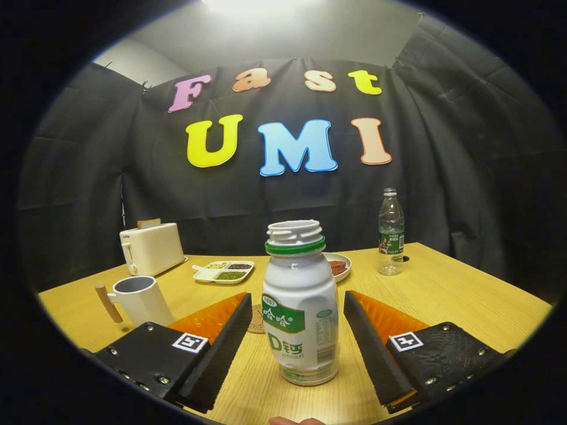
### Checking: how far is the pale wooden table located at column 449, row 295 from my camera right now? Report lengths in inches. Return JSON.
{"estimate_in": 8.9}

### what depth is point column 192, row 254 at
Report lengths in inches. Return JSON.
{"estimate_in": 34.0}

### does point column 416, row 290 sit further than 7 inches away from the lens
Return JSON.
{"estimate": true}

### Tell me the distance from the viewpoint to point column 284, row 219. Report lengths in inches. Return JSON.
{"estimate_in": 32.6}

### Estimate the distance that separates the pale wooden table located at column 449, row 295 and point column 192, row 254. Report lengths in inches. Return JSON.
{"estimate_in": 39.0}

